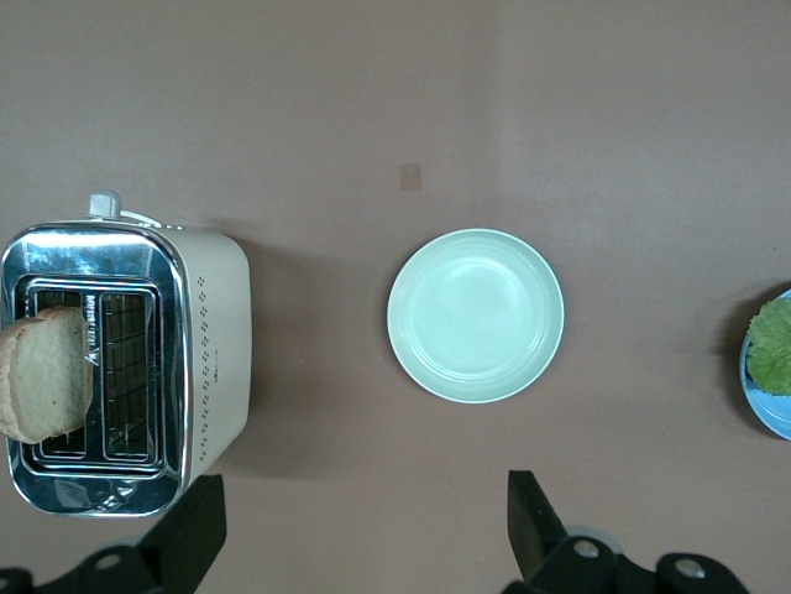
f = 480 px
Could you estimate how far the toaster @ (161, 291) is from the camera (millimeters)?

I'd say 378 mm.

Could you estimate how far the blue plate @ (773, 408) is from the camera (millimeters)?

I'd say 559 mm.

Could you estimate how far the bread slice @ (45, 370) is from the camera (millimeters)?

I'd say 371 mm.

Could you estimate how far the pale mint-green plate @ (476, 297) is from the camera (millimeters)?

I'd say 552 mm.

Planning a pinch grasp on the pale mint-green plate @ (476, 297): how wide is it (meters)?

Best guess: 0.200 m.

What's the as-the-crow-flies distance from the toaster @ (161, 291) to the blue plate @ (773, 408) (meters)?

My estimate is 0.668 m.

